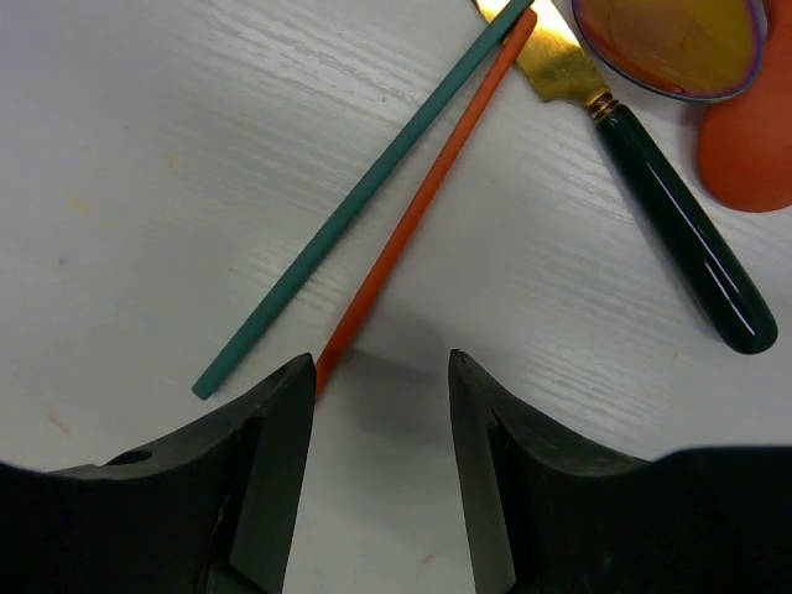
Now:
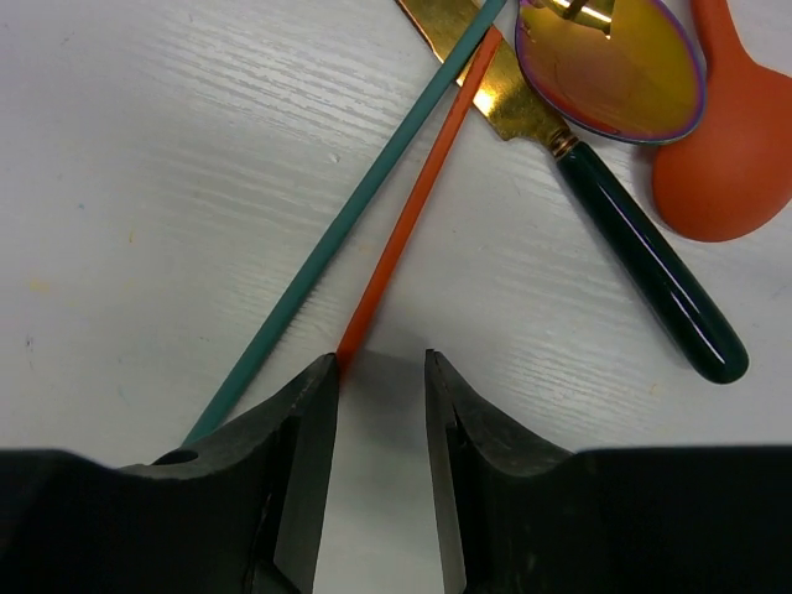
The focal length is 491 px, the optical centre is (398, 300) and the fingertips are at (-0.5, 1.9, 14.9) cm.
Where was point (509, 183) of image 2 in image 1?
[542, 151]
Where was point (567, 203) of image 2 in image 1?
[603, 171]
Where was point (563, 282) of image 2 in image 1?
[589, 262]
